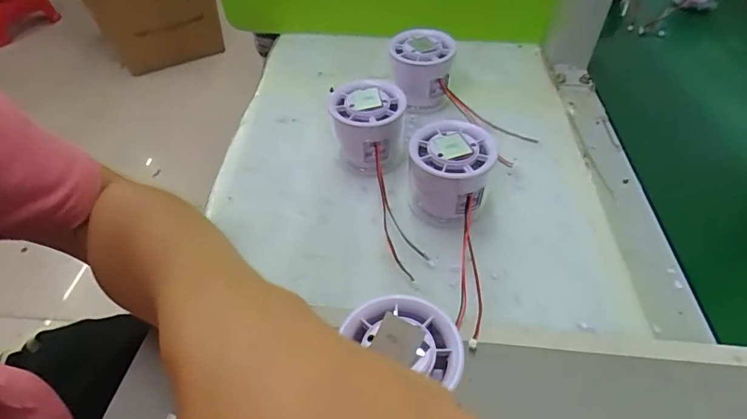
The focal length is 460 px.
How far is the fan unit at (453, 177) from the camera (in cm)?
32.5
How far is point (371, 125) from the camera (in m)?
0.335
